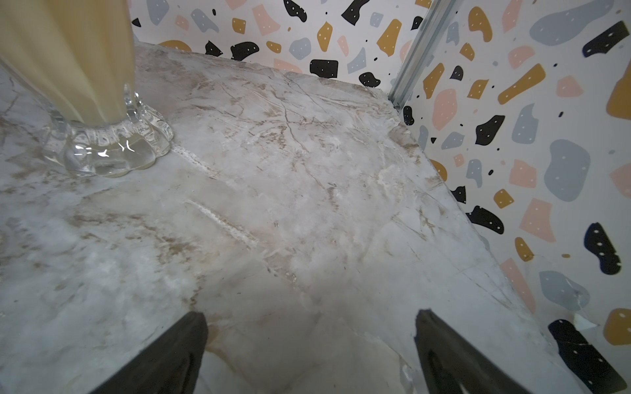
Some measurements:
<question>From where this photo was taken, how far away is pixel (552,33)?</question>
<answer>252 millimeters</answer>
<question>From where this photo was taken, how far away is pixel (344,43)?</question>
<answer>405 millimeters</answer>
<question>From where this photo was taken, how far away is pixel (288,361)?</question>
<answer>137 millimeters</answer>
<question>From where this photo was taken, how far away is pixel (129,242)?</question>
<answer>155 millimeters</answer>
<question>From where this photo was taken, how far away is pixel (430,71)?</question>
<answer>417 millimeters</answer>
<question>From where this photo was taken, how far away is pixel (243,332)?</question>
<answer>140 millimeters</answer>
